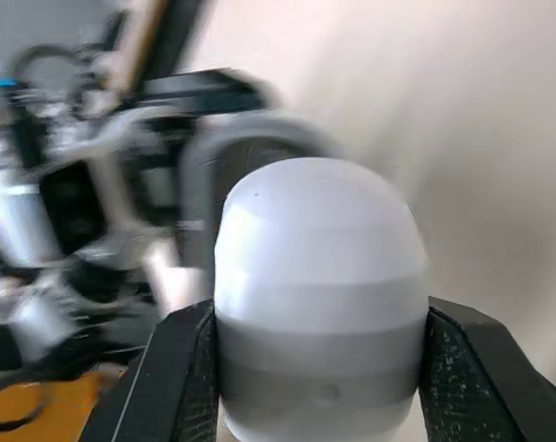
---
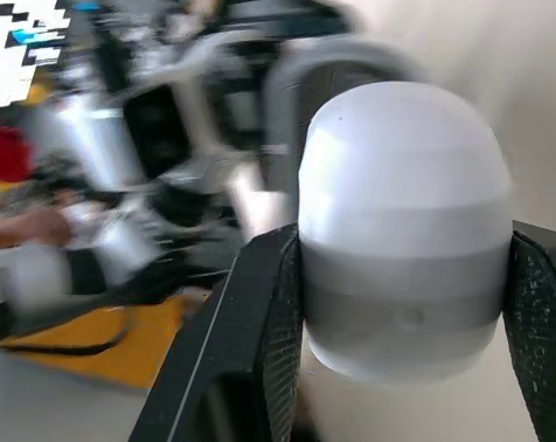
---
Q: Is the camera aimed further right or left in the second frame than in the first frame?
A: Left.
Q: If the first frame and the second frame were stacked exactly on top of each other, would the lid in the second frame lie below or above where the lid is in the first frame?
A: Above.
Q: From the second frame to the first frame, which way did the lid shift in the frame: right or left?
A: Left.
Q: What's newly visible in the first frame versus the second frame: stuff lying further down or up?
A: Up.
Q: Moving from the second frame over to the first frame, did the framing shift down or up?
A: Up.
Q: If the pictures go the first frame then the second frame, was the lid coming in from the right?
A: No.
